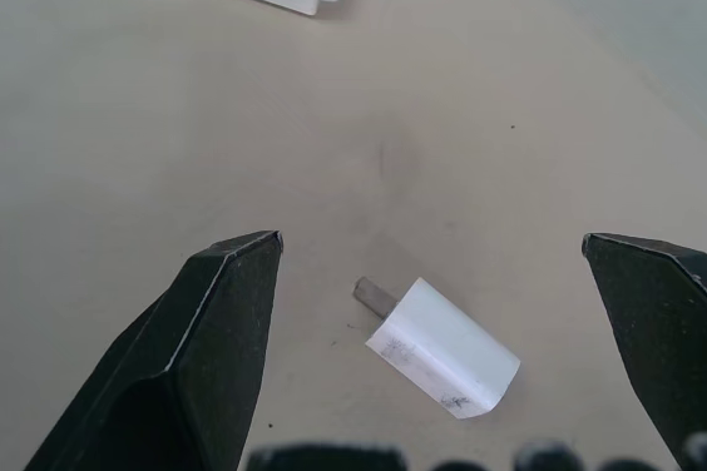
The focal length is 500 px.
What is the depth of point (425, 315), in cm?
16.7
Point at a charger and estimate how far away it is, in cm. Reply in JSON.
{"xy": [441, 351], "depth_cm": 16.4}
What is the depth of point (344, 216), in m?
0.213
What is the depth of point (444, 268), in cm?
21.0
